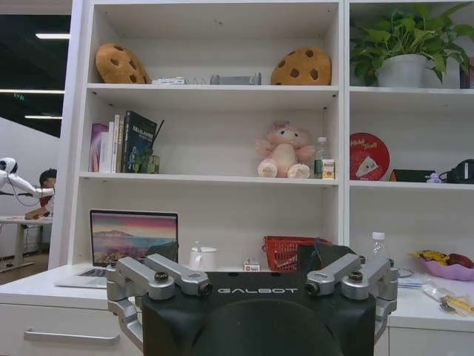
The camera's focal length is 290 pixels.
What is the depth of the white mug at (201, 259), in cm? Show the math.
True size ≈ 8.2 cm
Endpoints: (189, 259), (215, 259)
Size in pixels = 215 - 189 = 26 px
Distance = focal length × true size / size in pixels = 290 × 8.2 / 26 = 91.5 cm
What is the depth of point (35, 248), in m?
5.019
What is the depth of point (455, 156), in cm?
124.5
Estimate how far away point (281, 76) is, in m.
1.218
